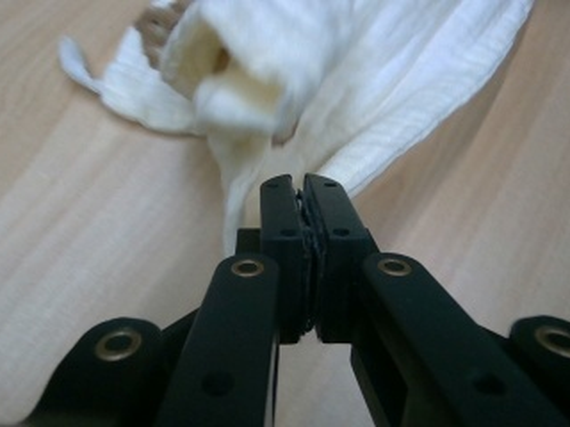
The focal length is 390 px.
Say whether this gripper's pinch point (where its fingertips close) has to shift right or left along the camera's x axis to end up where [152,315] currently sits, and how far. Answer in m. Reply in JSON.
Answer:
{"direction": "left", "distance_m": 0.052}

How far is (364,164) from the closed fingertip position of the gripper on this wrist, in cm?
5.6

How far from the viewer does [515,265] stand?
0.16 meters

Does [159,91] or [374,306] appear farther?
[159,91]

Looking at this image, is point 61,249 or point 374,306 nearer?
point 374,306

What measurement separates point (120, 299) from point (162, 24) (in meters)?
0.13

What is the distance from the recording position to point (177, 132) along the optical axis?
0.16m

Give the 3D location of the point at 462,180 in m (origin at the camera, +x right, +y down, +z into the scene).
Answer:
(0.077, -0.014, 0.171)

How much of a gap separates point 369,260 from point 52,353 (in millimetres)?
112

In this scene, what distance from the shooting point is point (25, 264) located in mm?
134

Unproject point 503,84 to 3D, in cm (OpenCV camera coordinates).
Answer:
(10.9, -6.5, 19.6)

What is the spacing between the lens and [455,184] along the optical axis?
17.0 centimetres

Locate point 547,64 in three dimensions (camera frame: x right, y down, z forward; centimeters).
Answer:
(13.7, -7.8, 20.6)

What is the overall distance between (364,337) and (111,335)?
0.05 m

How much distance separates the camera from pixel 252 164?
138 mm

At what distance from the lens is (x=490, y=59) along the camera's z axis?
0.629 feet

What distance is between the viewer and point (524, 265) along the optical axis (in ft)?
0.52

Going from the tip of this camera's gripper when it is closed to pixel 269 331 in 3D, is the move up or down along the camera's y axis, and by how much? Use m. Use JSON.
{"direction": "down", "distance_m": 0.016}

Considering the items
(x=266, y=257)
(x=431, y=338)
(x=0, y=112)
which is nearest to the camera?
(x=431, y=338)

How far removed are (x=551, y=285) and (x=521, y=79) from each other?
10.7 cm

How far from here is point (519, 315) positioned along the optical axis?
0.495 feet

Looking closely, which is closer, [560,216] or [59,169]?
[59,169]

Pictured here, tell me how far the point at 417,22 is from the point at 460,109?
0.05 m

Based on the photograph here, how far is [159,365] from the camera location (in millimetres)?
58

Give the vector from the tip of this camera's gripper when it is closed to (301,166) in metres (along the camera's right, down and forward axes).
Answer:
(0.001, -0.021, 0.045)

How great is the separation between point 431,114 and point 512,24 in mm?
82

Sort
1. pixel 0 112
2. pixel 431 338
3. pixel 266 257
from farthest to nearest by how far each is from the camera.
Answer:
pixel 0 112, pixel 266 257, pixel 431 338
